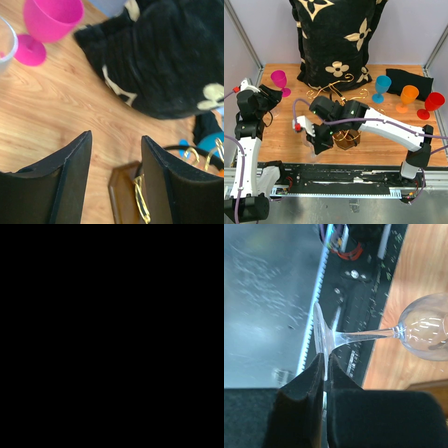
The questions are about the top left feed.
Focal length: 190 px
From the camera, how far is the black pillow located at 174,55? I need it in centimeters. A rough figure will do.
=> 34 centimeters
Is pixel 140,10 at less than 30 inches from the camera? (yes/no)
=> yes
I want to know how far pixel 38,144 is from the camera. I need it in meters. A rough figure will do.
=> 0.37 meters
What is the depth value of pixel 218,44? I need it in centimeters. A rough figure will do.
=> 29 centimeters
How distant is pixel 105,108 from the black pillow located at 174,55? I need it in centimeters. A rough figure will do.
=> 23 centimeters
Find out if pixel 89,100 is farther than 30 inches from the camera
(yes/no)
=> no
